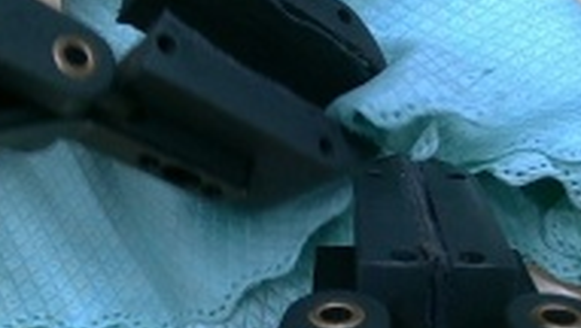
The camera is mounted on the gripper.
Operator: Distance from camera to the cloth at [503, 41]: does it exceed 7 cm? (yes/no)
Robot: Yes.
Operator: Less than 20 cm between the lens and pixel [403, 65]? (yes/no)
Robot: Yes.
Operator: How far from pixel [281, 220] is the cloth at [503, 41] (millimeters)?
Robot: 47 mm.
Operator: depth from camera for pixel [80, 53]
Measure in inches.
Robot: 3.3 in.
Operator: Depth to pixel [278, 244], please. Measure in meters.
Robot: 0.102 m.
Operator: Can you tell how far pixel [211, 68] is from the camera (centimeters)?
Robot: 8.1 cm.
